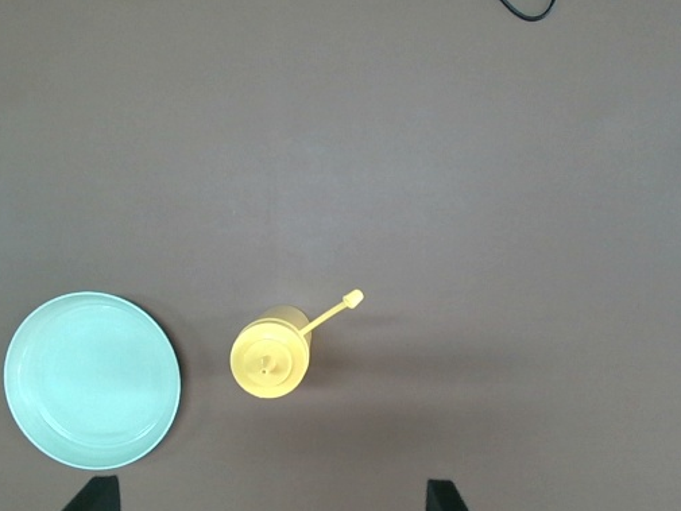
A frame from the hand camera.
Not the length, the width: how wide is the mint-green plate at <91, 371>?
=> Approximately 0.199m
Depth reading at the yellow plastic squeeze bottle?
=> Approximately 0.407m
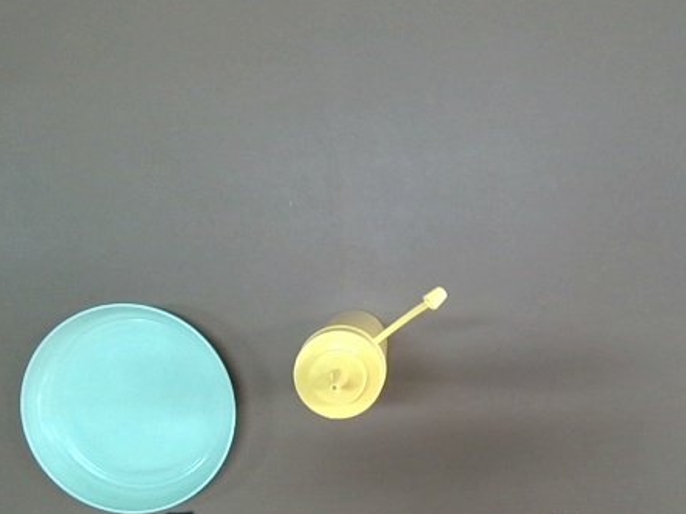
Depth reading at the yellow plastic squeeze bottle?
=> Approximately 0.397m
